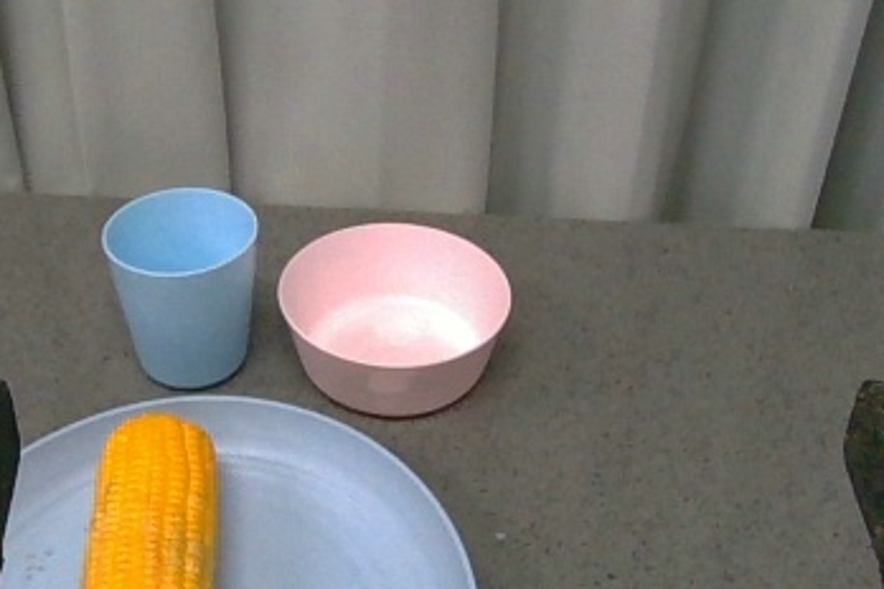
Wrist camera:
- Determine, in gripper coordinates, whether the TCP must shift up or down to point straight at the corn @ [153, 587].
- It's down.
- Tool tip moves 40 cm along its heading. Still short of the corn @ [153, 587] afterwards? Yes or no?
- No.
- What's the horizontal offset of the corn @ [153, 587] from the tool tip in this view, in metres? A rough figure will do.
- 0.07 m to the left, roughly.
